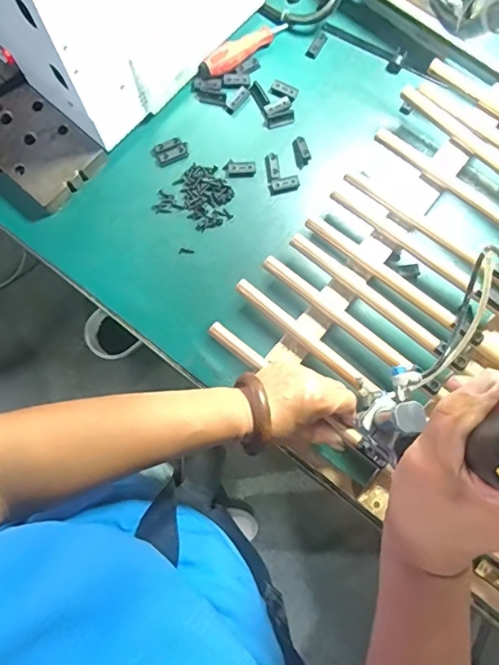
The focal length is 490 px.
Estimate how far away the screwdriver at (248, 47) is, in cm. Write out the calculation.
Edges: (207, 78), (285, 23)
True size parallel to the image plane ≈ 12.4 cm
Apparent size = sqrt((285 - 207)^2 + (78 - 23)^2) = 95 px
Depth = focal length * true size / apparent size = 490 * 12.4 / 95 = 64.0 cm
